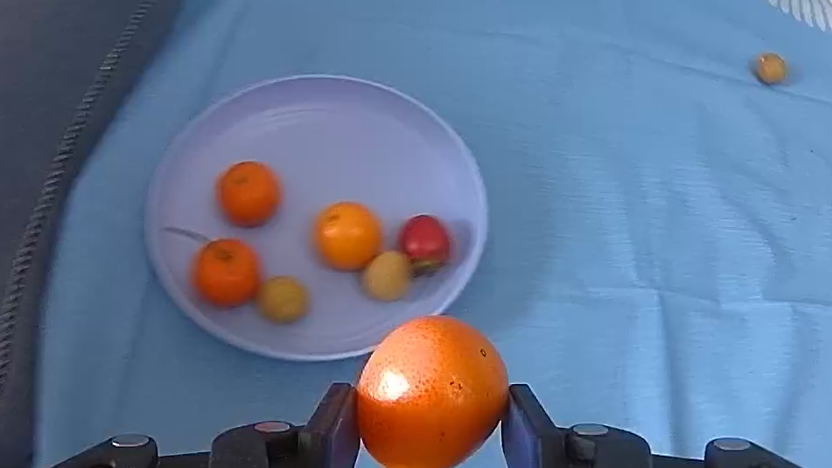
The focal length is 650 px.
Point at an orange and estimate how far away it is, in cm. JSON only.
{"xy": [430, 394], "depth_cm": 13.1}
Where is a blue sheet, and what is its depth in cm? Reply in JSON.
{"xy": [693, 268], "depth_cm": 40.9}
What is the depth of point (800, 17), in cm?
57.1
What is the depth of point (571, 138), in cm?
45.6
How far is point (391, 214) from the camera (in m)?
0.39
